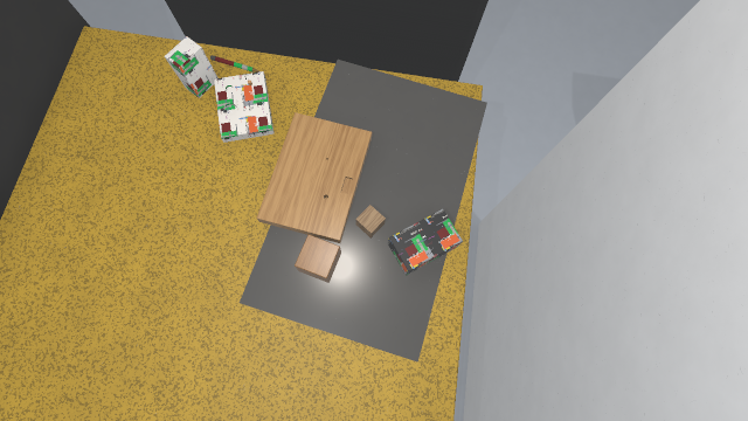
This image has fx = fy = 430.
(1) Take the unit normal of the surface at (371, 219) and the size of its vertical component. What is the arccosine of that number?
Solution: 0°
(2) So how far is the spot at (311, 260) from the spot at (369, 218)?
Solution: 11.8 centimetres
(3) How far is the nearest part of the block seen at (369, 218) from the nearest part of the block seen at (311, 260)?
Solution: 5.2 centimetres
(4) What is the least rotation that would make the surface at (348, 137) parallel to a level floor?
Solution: 0°
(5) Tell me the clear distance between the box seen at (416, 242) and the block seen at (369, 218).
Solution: 2.7 centimetres
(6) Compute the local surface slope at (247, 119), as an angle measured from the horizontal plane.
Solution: 0°
